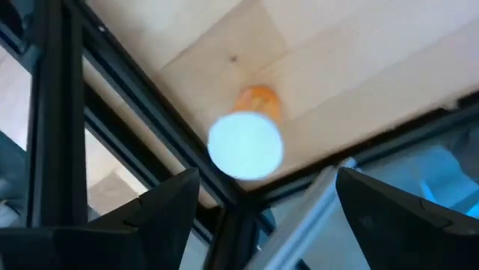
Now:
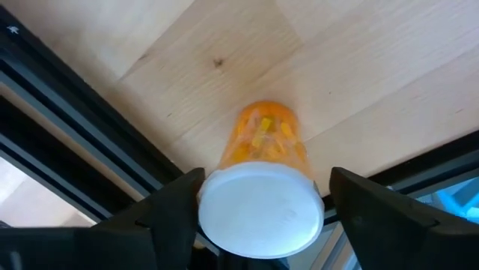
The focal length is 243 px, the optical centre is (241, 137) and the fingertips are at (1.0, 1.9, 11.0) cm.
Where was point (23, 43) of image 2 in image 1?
[106, 38]
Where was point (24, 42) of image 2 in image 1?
[107, 38]
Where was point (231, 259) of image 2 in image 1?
[231, 211]
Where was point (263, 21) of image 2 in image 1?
[265, 33]
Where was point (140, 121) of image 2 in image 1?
[175, 97]
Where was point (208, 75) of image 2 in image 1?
[226, 67]
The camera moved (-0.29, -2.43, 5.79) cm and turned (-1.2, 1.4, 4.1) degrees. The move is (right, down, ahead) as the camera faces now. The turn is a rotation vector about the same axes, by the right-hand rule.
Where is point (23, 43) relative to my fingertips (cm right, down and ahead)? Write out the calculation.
Same point in image 1: (106, 38)
Lens distortion: small
Without the rotation = (106, 38) rotated by (1.2, -1.4, -4.1) degrees = (90, 41)
Shift in x = 90 - 23 = 67 px
Pixels from centre = 90 - 241 = -151 px
Depth = (focal length × move right - pixels from centre × move ahead) / shift = (243 × (-0.29) - (-151) × 5.79) / 67 = (-70.47 - (-874.29)) / 67 = 803.82 / 67 = 12.0 cm
Right of the camera = (x - centre x) × depth / focal length = (23 - 241) × 12.0 / 243 = -10.8 cm
Down from the camera = (y - centre y) × depth / focal length = (43 - 137) × 12.0 / 243 = -4.6 cm
From the fingertips = (right, down, depth) - fingertips = (-10.8, -4.6, 12.0) - (1.0, 1.9, 11.0) = (-11.8, -6.5, 1.0) cm
Between the fingers? no
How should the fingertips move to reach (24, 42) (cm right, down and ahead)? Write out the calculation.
Same point in image 1: (107, 38)
Lens distortion: small
Without the rotation = (107, 38) rotated by (1.2, -1.4, -4.1) degrees = (91, 41)
Shift in x = 91 - 24 = 67 px
Pixels from centre = 91 - 241 = -150 px
Depth = (focal length × move right - pixels from centre × move ahead) / shift = (243 × (-0.29) - (-150) × 5.79) / 67 = (-70.47 - (-868.5)) / 67 = 798.03 / 67 = 11.9 cm
Right of the camera ≈ -10.8 cm
Down from the camera ≈ -4.7 cm
From the fingertips = (right, down, depth) - fingertips = (-10.8, -4.7, 11.9) - (1.0, 1.9, 11.0) = (-11.8, -6.6, 0.9) cm
Between the fingers? no
